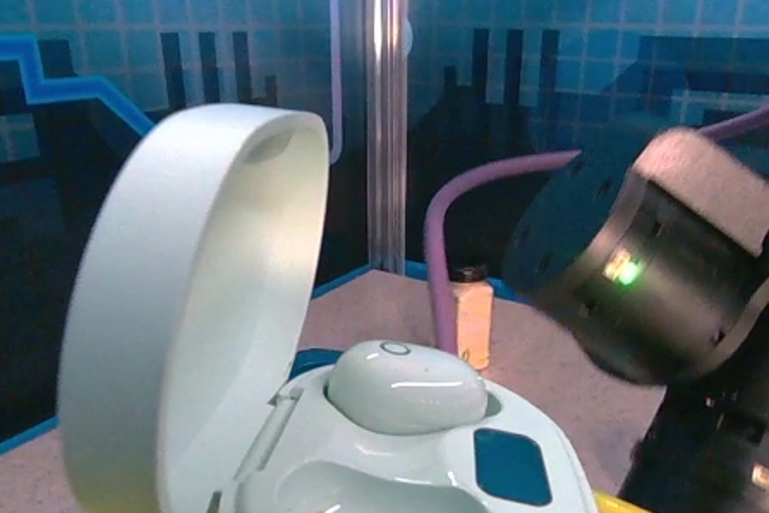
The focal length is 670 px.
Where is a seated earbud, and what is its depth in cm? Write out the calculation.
Pixel: (405, 386)
Edge pixels: (329, 377), (486, 403)
Size in pixels = sqrt((486 - 329)^2 + (403 - 377)^2) = 159 px
Real size ≈ 2.1 cm
Distance from the camera = focal length * real size / size in pixels = 670 * 2.1 / 159 = 8.8 cm
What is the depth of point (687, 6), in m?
0.66
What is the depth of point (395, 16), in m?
0.81
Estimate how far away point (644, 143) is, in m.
0.18
